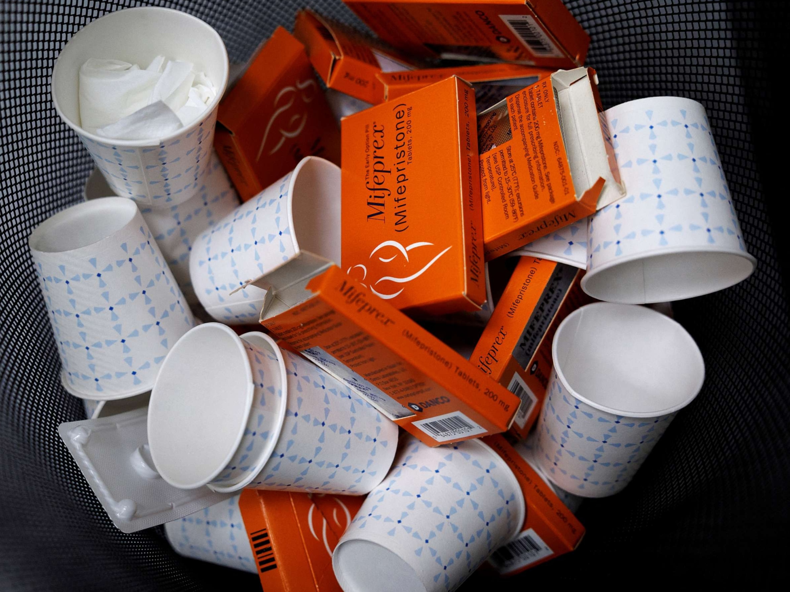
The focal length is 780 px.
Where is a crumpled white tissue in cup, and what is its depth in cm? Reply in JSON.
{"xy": [141, 98], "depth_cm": 28.3}
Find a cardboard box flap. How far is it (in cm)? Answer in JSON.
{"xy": [584, 136], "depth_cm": 26.1}
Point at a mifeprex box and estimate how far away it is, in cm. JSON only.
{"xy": [414, 200], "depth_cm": 27.3}
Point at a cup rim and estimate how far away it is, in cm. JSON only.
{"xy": [148, 140], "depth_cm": 25.7}
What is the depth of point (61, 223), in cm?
29.1
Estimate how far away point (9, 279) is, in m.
0.312
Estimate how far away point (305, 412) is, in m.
0.256
